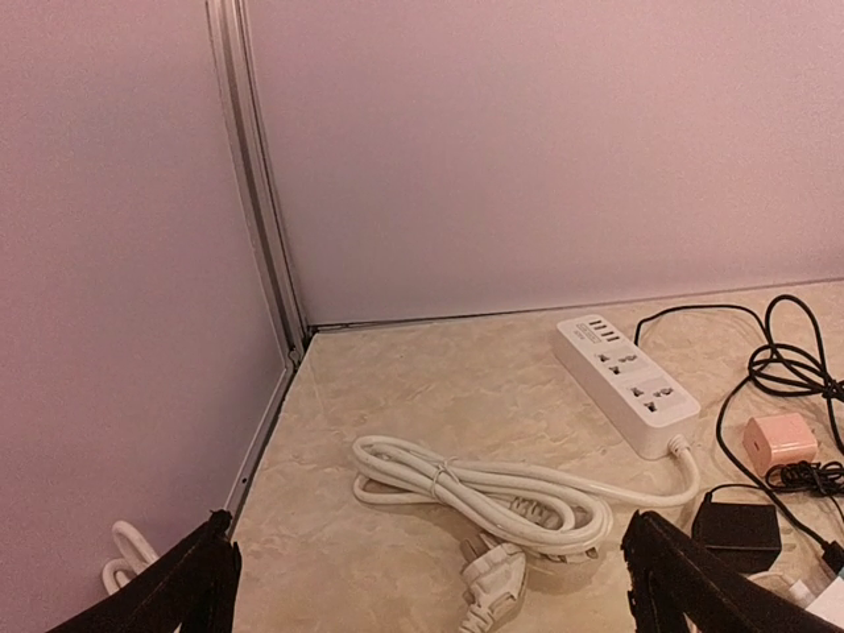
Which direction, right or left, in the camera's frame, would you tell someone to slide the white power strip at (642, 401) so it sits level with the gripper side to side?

left

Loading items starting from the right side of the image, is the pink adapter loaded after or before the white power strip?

before

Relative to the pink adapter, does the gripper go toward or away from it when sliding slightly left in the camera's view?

away from

